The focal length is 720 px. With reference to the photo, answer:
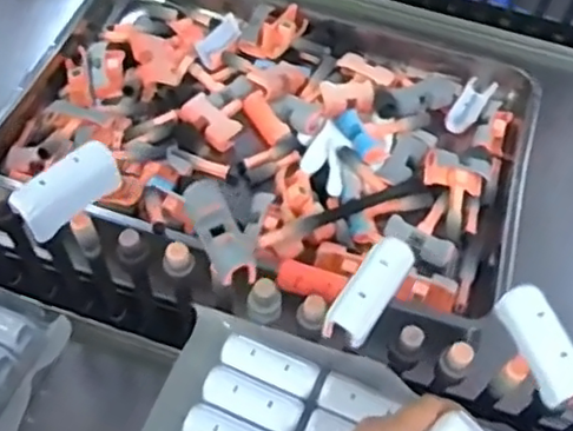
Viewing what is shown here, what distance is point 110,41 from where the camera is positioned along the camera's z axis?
912mm

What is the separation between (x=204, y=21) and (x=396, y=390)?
0.61 m

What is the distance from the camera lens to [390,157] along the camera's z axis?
0.85 meters

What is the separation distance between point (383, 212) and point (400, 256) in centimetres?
33.3

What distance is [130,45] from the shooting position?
91.0 centimetres

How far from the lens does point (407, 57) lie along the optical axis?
0.97 meters

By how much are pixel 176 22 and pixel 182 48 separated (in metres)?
0.06

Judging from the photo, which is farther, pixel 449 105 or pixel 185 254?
pixel 449 105

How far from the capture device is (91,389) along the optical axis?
2.328 feet

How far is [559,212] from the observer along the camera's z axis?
92.3 centimetres

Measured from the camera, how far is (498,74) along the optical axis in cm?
93.9

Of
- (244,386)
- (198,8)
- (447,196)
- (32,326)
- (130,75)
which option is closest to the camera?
(244,386)

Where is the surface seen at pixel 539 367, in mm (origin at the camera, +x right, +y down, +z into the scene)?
(161, 97, 460)

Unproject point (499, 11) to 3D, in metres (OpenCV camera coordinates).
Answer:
(0.297, -0.285, 0.996)

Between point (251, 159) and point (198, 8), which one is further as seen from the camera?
point (198, 8)

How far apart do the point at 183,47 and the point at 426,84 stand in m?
0.31

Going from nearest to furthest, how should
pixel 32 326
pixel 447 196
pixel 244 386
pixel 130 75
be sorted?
pixel 244 386 → pixel 32 326 → pixel 447 196 → pixel 130 75

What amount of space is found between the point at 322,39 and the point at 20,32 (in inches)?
19.69

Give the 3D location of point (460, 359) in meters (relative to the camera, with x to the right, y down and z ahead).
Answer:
(0.126, 0.105, 0.524)

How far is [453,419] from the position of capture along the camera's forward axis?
18.52 inches

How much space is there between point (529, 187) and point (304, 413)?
524 mm

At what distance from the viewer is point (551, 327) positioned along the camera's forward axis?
46.1 centimetres
